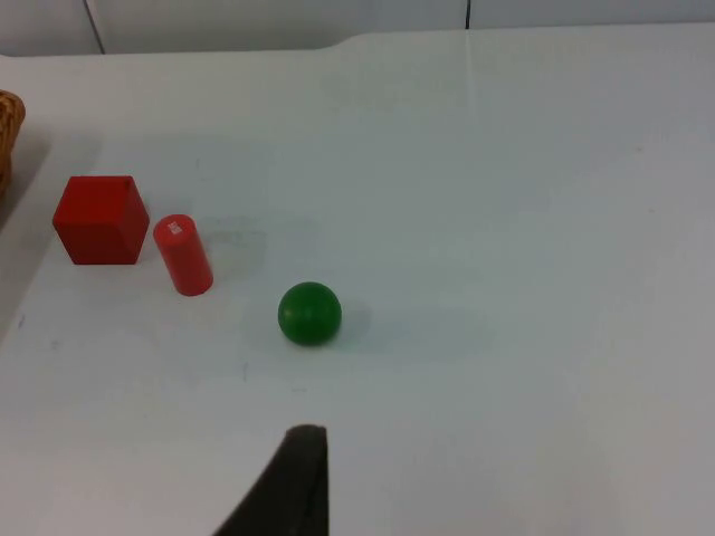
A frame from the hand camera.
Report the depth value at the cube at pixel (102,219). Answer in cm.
49.2 centimetres

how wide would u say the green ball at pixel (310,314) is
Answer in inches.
1.7 inches

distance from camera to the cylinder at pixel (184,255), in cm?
47.1 centimetres

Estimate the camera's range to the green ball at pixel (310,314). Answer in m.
0.448 metres

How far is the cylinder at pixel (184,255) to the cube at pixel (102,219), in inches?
2.8 inches

